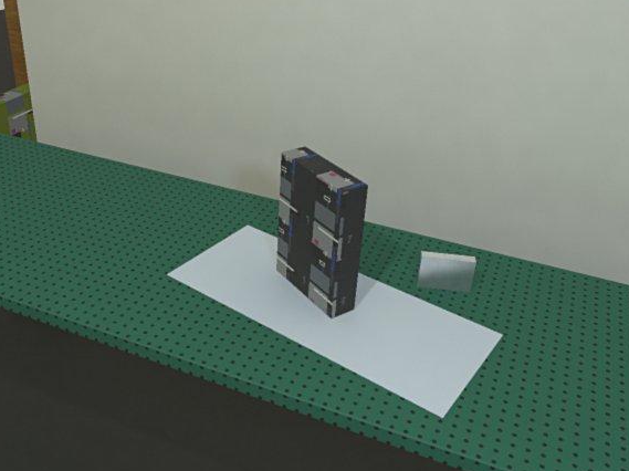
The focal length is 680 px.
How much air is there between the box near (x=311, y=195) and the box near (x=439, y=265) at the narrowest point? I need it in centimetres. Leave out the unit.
14.5
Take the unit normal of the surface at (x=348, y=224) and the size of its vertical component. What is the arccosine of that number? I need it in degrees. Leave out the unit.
90
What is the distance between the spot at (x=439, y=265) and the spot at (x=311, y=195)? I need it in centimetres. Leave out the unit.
29.1
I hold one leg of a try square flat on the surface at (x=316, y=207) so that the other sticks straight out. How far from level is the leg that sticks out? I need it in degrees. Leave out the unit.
0
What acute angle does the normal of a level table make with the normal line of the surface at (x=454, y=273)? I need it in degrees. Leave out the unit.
90
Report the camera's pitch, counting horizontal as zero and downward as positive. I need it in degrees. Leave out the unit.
31
